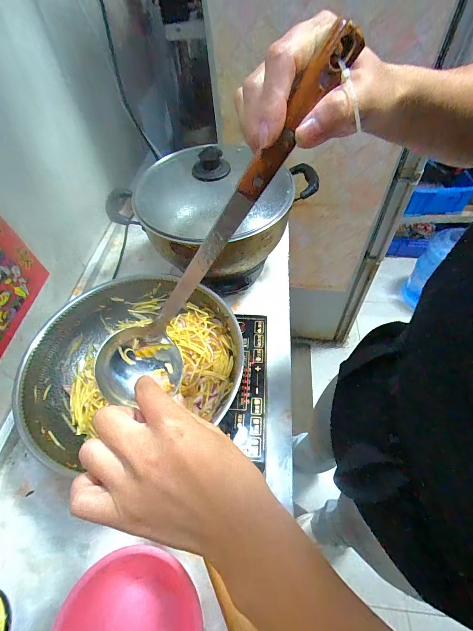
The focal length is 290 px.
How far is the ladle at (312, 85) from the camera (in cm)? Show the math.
Endpoints: (364, 38), (105, 399)
True span ≈ 31.6 cm
Span in pixels = √((364 − 105)² + (399 − 38)²) = 444 px
Distance from the camera = focal length × true span ÷ span in pixels = 290 × 31.6 ÷ 444 = 20.6 cm
